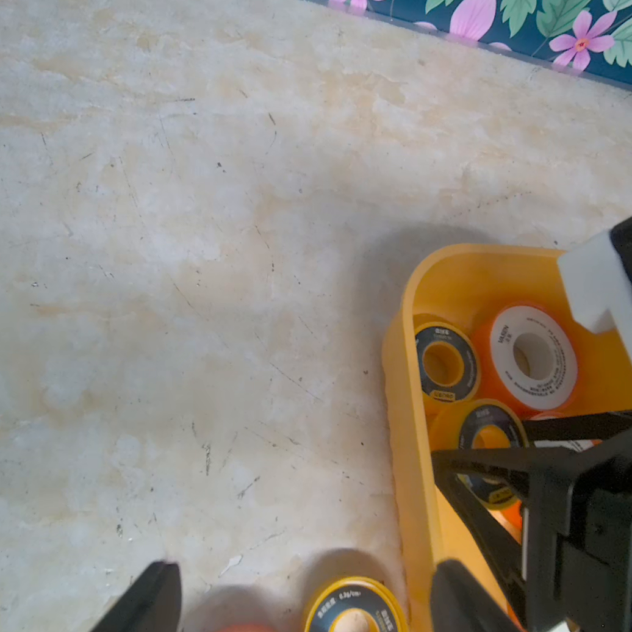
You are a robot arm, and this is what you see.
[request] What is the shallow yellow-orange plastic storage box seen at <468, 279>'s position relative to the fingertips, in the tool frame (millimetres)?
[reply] Right 96mm, up 7mm, forward 186mm.
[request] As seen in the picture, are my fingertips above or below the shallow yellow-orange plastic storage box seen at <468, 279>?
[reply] Below.
